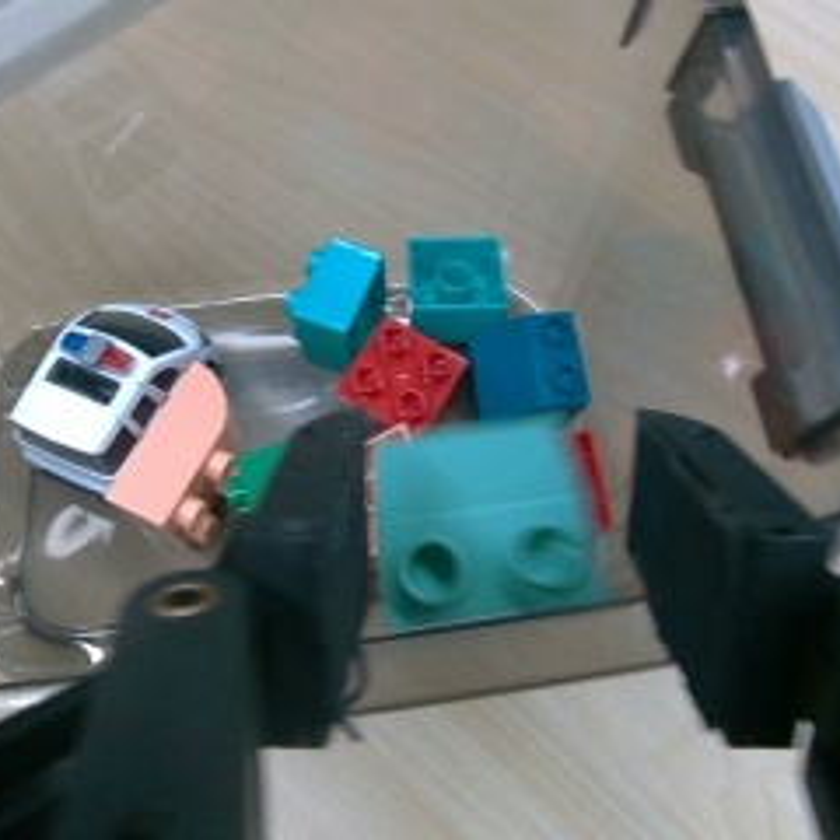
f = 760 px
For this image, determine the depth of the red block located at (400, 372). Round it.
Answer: The depth is 24 centimeters.
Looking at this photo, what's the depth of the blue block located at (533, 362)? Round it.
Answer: I'd say 24 centimeters.
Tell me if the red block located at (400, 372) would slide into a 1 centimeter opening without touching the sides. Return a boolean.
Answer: False
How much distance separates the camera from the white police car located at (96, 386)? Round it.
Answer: That's 22 centimeters.
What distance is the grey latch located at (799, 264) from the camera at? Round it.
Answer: Around 14 centimeters.
